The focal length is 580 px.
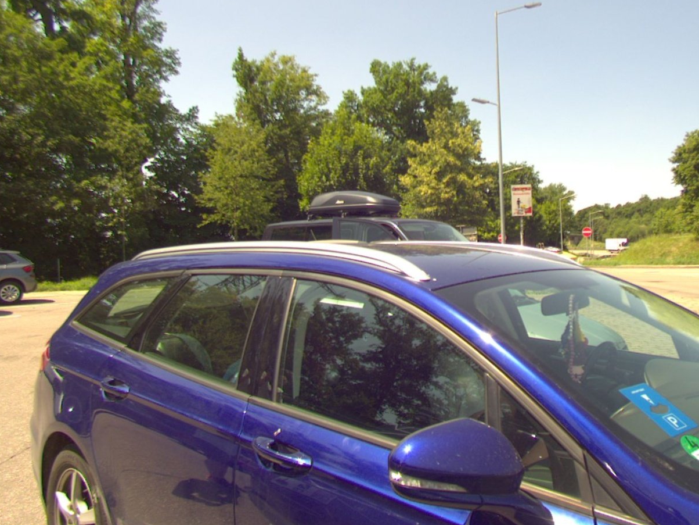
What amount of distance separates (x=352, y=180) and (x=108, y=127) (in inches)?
513

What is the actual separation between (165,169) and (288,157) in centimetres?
1742

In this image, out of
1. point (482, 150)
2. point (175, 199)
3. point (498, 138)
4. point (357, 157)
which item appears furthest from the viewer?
point (175, 199)

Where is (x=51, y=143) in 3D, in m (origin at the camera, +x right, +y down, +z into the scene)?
(-12.76, -5.04, 26.49)

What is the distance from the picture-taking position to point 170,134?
137 feet

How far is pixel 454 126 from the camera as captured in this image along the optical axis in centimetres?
2475

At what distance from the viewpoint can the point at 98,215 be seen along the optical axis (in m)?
31.5

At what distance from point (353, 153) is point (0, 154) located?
58.7 ft

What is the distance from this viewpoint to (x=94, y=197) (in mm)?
30536

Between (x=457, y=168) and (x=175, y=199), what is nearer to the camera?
(x=457, y=168)

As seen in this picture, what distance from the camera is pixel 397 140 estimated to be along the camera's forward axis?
72609mm

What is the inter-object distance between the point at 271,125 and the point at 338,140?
15.0 meters

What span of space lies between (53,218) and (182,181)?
9.58 m

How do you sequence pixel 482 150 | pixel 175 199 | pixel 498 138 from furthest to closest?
pixel 175 199 → pixel 498 138 → pixel 482 150

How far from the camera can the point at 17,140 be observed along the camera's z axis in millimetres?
26868

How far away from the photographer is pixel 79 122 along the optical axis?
30.6m

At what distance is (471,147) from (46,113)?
18.6 metres

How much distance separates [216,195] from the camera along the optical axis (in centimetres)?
3355

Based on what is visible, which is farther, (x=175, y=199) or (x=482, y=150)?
(x=175, y=199)

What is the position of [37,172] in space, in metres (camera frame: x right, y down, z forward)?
(-14.50, -4.14, 28.87)

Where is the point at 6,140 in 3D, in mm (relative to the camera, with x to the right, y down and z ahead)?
(-14868, -5204, 26987)

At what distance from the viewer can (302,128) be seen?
51.2m

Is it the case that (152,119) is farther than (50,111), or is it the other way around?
(152,119)
